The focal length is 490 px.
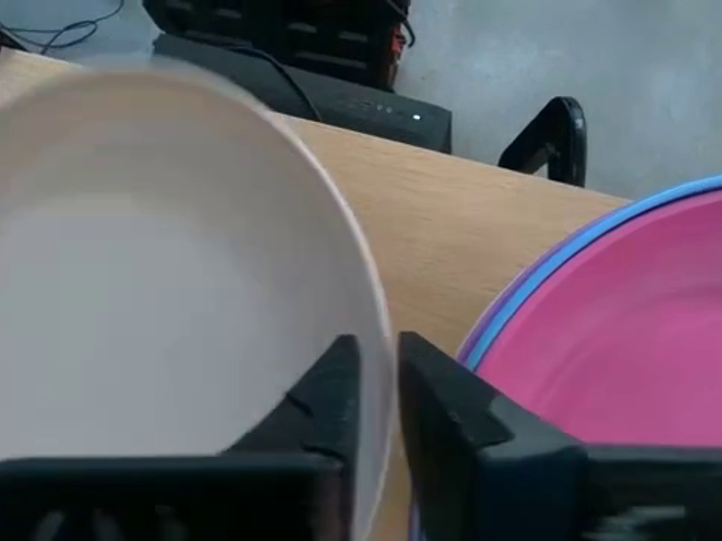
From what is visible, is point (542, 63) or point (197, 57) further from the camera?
point (542, 63)

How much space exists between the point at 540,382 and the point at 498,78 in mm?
1216

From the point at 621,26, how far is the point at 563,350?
1388 millimetres

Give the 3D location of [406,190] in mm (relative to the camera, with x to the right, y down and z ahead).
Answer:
(17, -29, 180)

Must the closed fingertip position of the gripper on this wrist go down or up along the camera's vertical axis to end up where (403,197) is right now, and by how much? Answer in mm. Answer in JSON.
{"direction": "up", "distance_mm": 45}

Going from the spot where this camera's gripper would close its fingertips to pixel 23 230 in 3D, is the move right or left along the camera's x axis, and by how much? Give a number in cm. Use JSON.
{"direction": "left", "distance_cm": 10.4}

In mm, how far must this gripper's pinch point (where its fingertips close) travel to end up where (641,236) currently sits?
75

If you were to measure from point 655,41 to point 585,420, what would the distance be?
1.399 metres

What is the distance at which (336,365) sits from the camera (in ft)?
0.279

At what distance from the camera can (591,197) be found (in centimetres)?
18.0

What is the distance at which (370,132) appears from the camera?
0.706 metres

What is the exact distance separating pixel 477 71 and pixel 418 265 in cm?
117.3

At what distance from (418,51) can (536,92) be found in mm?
302

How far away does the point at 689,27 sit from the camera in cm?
123.0

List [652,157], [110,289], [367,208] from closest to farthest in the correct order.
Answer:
[110,289], [367,208], [652,157]

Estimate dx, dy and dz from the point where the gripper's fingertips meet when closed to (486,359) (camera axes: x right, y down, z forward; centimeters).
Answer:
(2.7, 0.3, 1.3)

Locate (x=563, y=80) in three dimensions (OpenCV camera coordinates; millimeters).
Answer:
(490, -463, 1210)

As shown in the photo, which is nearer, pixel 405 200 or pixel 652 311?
pixel 652 311

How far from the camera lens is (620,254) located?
130mm

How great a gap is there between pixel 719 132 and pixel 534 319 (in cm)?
136.8

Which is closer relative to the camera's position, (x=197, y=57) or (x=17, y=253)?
(x=17, y=253)

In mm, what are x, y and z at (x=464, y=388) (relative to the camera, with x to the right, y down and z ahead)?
(16, 19, 78)

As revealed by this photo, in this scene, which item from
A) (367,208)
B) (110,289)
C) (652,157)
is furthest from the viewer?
(652,157)

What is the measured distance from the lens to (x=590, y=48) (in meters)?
1.222

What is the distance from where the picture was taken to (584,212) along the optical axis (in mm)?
179

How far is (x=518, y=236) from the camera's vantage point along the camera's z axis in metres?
0.178

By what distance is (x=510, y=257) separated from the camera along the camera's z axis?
6.97 inches
